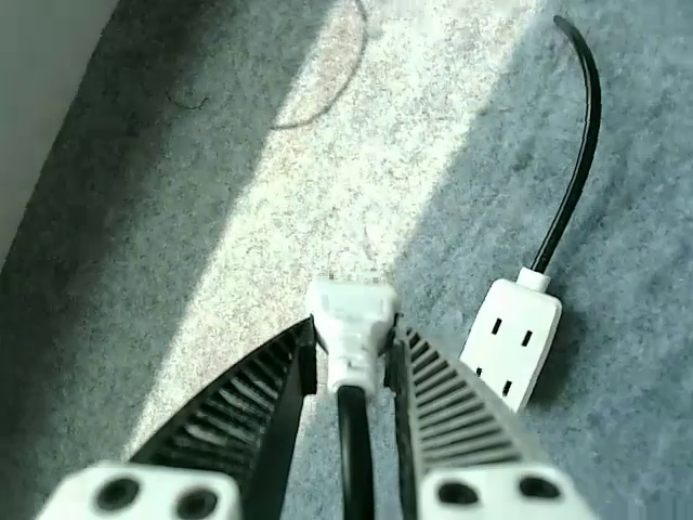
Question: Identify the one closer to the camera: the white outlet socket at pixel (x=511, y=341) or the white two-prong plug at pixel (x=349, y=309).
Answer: The white two-prong plug

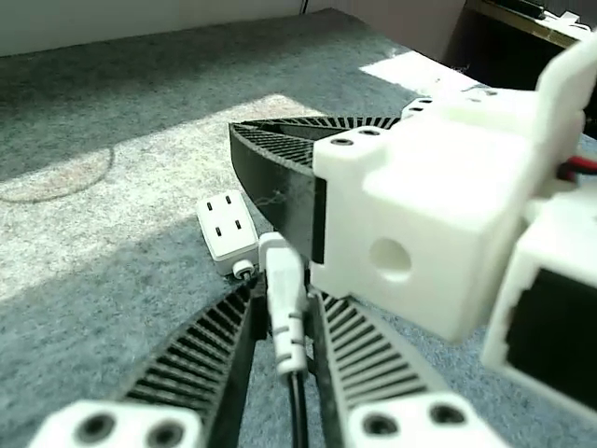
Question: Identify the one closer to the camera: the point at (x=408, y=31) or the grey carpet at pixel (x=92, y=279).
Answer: The grey carpet at pixel (x=92, y=279)

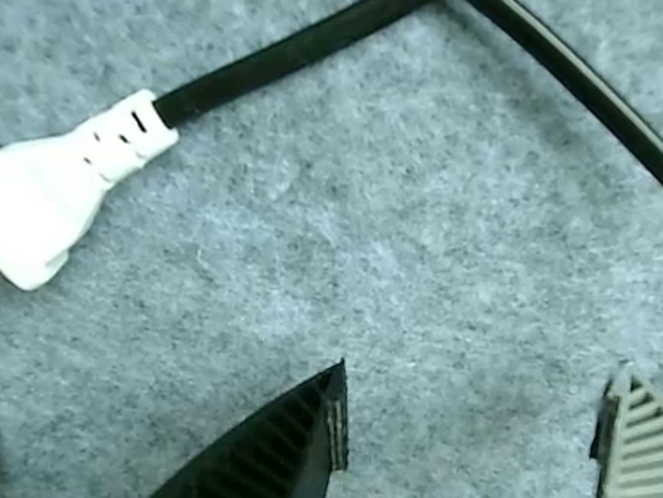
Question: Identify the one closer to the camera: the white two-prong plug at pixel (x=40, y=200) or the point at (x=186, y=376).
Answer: The white two-prong plug at pixel (x=40, y=200)

